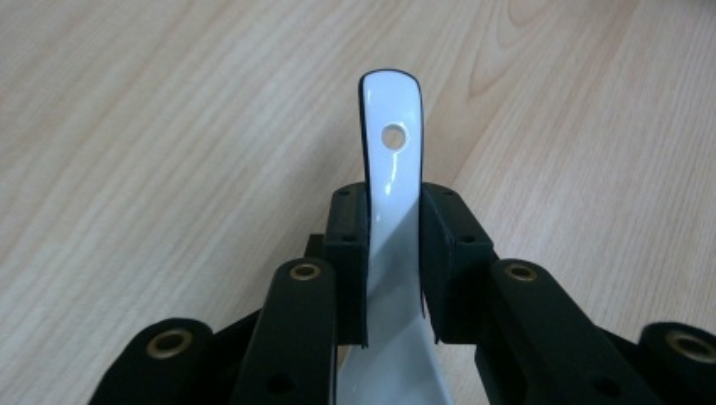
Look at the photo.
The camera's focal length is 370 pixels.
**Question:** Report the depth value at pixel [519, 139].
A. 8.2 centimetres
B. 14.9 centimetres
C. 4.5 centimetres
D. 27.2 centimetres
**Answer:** B

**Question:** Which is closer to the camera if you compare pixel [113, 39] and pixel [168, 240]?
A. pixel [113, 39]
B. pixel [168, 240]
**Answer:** B

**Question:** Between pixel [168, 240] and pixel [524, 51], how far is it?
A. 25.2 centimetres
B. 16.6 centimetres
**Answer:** B

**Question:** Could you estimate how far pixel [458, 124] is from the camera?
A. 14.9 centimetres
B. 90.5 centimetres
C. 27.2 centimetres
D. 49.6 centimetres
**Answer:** A

